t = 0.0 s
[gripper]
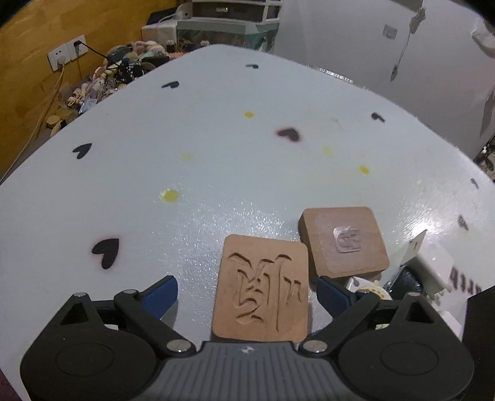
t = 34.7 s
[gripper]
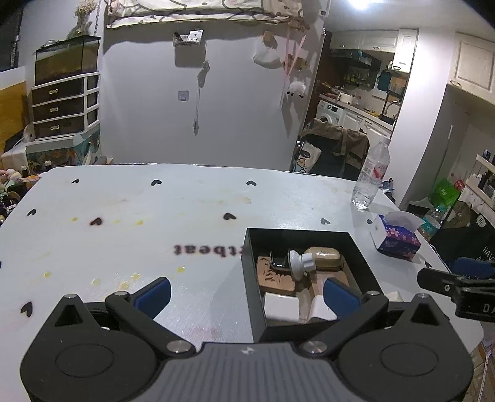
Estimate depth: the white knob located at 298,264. 13.8 inches.
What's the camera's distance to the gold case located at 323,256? I'd say 15.0 inches.
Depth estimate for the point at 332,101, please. Depth: 98.6 inches.
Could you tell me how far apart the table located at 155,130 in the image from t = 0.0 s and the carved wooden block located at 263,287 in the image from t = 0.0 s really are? My estimate is 8.8 inches.
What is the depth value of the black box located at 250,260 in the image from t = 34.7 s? Somewhere near 12.6 inches.
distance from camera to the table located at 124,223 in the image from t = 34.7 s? Its depth is about 16.5 inches.
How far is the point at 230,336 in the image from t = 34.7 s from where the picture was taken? It's 11.3 inches away.
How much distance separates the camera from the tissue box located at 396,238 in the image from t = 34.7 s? Maybe 17.6 inches.
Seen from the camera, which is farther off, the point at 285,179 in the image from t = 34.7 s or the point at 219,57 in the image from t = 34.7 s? I think the point at 219,57 in the image from t = 34.7 s.
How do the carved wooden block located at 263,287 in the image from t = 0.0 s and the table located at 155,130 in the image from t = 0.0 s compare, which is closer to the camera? The carved wooden block, I think.
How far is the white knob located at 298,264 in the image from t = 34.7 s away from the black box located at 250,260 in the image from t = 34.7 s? Close to 3.3 inches.
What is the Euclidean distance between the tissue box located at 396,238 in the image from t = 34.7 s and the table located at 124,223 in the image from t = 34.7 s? About 23.2 inches, straight-line.
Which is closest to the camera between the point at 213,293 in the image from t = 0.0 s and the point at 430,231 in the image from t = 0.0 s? The nearer one is the point at 213,293 in the image from t = 0.0 s.
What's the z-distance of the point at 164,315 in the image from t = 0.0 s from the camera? The point at 164,315 in the image from t = 0.0 s sits about 6.0 inches away.
